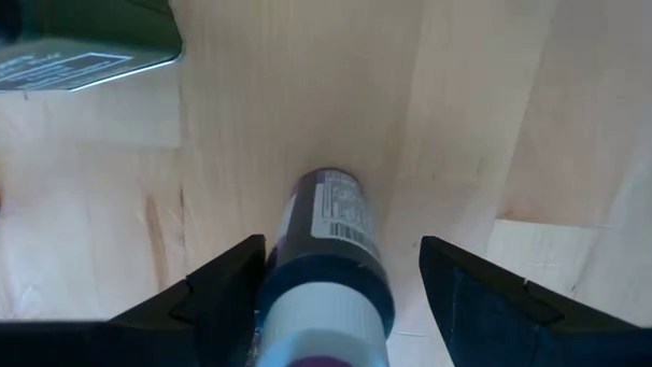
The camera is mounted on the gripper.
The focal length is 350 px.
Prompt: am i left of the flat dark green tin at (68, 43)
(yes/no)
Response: No.

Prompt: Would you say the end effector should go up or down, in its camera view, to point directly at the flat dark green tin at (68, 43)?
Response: Up.

